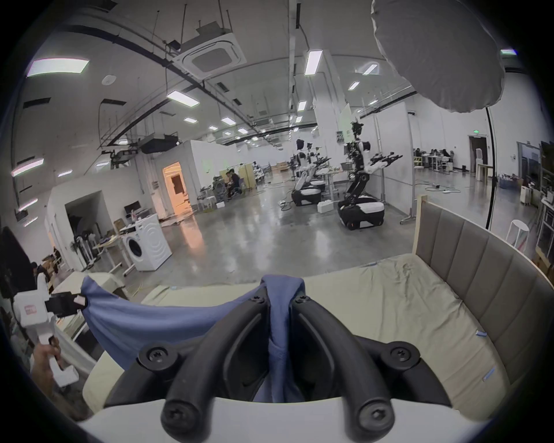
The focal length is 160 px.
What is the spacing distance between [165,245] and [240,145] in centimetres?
604.0

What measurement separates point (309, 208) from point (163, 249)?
308.7 centimetres

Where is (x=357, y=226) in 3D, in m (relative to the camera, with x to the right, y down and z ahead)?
(1.170, 0.071, 2.219)

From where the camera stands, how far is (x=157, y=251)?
236.6 cm

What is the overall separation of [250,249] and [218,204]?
399.8 cm

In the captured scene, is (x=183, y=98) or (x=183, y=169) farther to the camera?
(x=183, y=169)

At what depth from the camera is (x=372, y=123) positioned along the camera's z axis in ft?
8.09

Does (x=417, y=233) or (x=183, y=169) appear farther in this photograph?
(x=183, y=169)

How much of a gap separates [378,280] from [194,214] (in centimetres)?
632.7

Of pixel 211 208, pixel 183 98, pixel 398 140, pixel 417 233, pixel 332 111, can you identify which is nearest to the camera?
pixel 417 233

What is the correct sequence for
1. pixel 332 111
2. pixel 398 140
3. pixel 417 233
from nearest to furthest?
pixel 417 233 < pixel 398 140 < pixel 332 111

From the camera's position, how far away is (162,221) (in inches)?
241.02

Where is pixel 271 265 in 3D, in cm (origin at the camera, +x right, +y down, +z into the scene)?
(-6.9, 52.4, 192.0)

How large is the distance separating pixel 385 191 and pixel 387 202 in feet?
0.71

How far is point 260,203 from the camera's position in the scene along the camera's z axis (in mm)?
5014

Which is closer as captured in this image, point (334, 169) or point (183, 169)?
point (334, 169)

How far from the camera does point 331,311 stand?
2.138 feet

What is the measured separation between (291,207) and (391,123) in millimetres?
2832

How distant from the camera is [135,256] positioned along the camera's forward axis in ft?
7.08

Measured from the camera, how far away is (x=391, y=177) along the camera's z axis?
7.847 ft

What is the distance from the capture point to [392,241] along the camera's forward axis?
1745mm

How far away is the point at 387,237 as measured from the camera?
6.033 feet

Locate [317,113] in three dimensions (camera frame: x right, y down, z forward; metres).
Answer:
(1.441, -3.819, 4.864)
